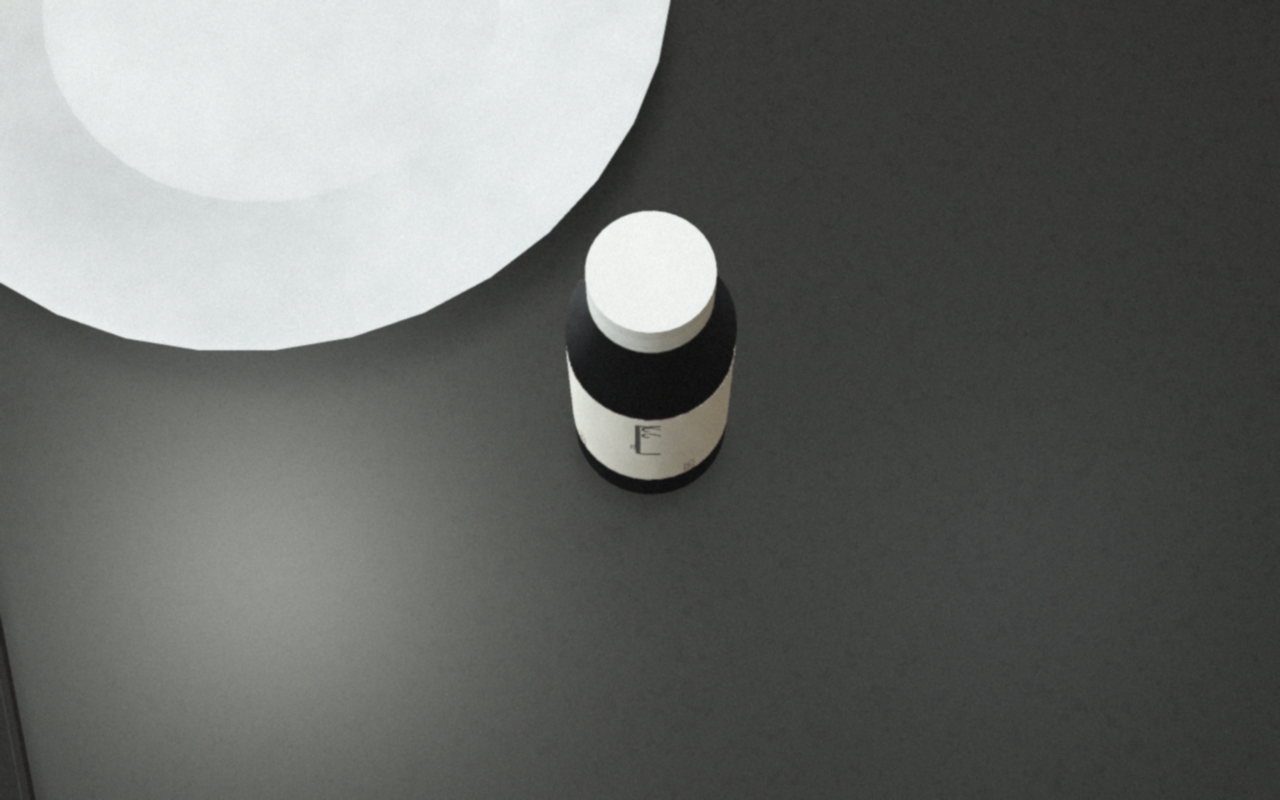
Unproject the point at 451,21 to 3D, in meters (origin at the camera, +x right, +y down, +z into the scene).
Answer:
(-0.057, -0.114, 0.581)

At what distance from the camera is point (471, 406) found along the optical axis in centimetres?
54.5

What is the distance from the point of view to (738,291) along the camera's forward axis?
0.556m

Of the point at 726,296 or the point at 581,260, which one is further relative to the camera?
the point at 581,260

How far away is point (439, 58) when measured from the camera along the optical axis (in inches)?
22.71

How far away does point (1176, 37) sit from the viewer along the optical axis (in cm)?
58.3

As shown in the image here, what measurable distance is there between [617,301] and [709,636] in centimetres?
12.4

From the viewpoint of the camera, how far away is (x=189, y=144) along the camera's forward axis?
568 millimetres

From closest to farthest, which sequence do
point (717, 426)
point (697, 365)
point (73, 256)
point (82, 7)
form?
point (697, 365) < point (717, 426) < point (73, 256) < point (82, 7)

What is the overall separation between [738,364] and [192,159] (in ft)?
0.563

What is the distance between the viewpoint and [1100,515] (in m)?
0.534

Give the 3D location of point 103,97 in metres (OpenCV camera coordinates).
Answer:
(-0.160, -0.090, 0.573)

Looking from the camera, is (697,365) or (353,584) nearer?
(697,365)

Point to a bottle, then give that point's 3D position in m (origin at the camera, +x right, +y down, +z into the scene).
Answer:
(650, 354), at (0.002, -0.011, 0.450)

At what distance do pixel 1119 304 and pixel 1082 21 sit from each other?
92 mm

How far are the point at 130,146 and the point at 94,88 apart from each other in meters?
0.023

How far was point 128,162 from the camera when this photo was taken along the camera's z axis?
1.857 ft

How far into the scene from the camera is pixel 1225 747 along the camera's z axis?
513mm
